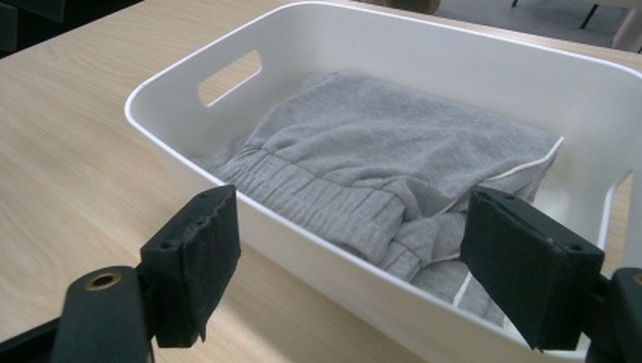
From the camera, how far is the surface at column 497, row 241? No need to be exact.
About 8cm
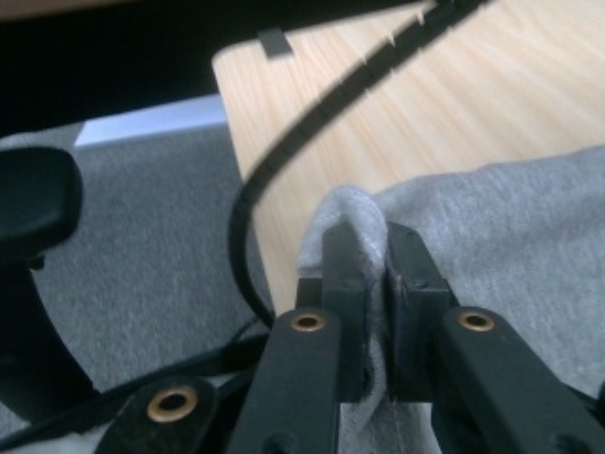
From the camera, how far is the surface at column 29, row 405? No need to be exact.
About 35cm
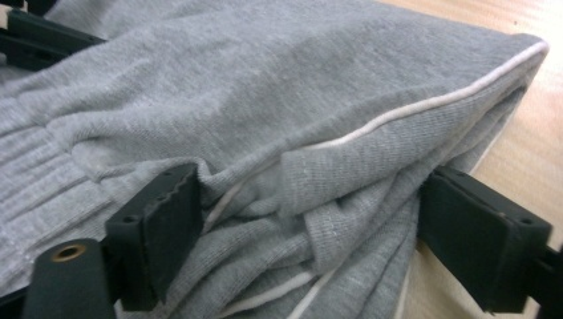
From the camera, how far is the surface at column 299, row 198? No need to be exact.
About 8cm
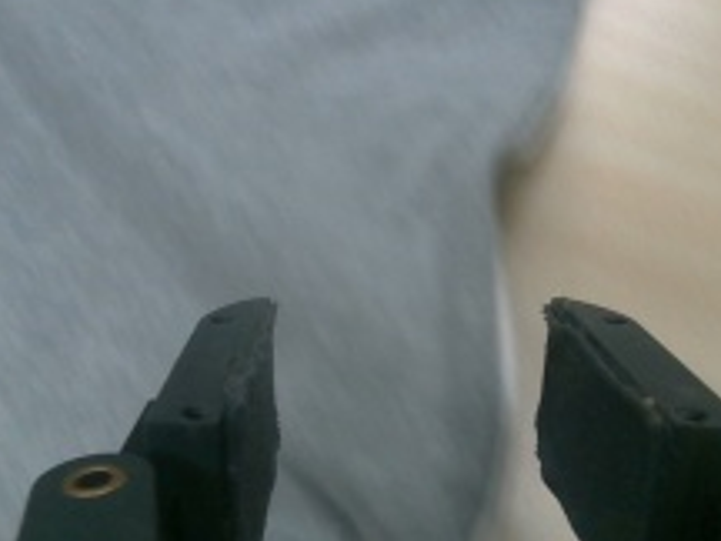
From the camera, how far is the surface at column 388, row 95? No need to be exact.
About 19cm
